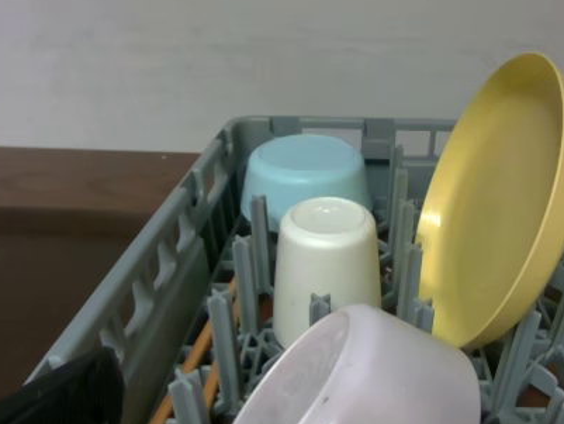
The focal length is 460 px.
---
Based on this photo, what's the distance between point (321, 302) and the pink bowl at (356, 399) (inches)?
approximately 4.4 inches
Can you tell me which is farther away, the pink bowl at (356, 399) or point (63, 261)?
point (63, 261)
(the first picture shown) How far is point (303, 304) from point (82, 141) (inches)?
approximately 20.6 inches
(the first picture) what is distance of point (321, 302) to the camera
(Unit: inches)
approximately 10.0 inches
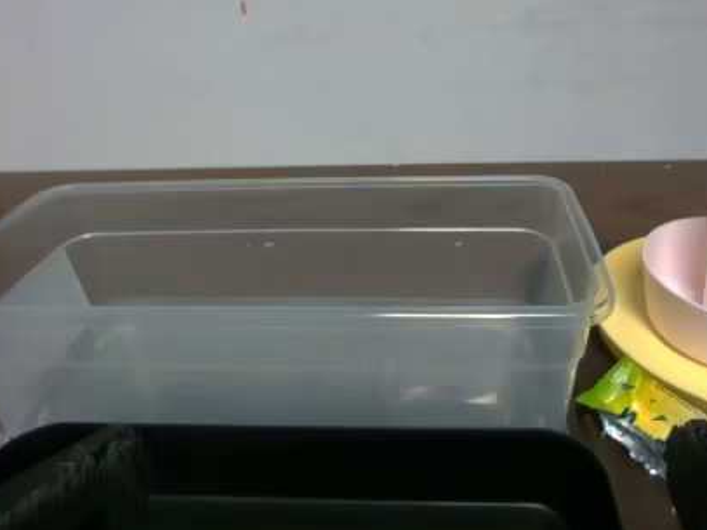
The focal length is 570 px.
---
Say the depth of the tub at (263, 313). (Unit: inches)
approximately 9.2 inches
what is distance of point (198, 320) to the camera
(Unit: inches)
approximately 9.5 inches
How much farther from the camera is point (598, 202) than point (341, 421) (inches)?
approximately 8.9 inches
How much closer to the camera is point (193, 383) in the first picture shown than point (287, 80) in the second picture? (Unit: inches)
15.4 inches
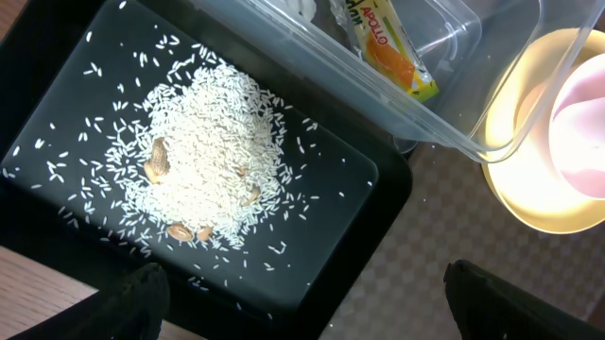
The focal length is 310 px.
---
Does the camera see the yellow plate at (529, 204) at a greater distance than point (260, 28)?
yes
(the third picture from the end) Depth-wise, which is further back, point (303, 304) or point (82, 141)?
point (82, 141)
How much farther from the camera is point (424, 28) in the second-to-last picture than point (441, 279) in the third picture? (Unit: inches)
9.7 inches
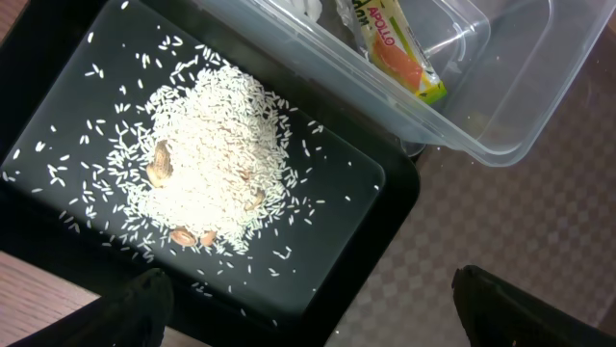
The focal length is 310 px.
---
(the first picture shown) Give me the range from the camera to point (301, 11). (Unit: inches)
approximately 21.3 inches
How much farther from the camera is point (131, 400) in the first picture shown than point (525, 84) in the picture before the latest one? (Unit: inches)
2.7 inches
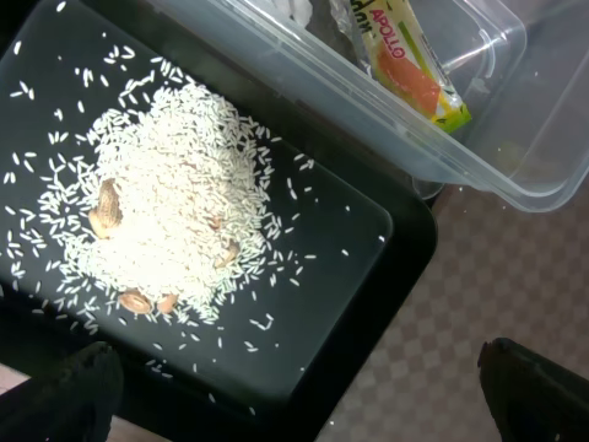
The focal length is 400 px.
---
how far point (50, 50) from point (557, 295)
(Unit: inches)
approximately 14.8 inches
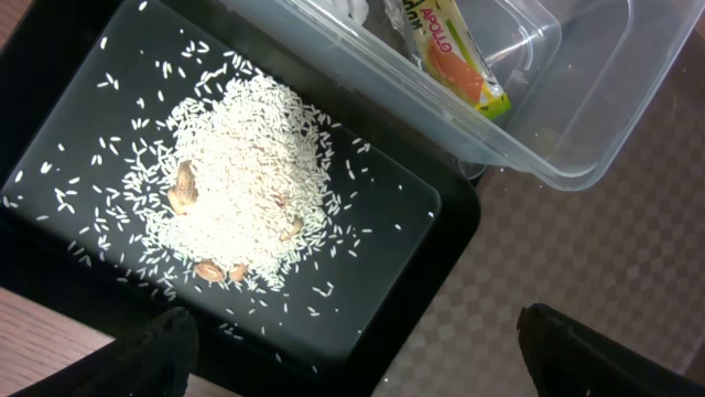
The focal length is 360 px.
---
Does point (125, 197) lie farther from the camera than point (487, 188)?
no
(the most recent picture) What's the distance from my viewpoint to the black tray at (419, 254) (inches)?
approximately 10.5 inches
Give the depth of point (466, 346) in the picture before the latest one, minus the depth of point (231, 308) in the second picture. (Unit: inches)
2.0 inches
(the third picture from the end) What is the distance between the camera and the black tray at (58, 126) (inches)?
approximately 8.7 inches
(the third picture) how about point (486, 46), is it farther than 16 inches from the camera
no
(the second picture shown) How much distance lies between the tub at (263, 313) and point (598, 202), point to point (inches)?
approximately 15.0 inches
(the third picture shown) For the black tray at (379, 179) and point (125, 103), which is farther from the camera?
the black tray at (379, 179)
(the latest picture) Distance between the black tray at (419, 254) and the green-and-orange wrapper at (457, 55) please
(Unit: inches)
approximately 5.6 inches
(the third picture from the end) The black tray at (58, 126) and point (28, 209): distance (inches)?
approximately 2.5 inches
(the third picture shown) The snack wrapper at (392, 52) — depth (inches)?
approximately 9.5 inches
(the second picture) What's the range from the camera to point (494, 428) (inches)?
approximately 10.7 inches
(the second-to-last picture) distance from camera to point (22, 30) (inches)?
approximately 8.6 inches
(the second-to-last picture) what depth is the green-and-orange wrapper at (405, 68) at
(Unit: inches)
approximately 9.5 inches
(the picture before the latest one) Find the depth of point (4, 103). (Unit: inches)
approximately 8.7 inches
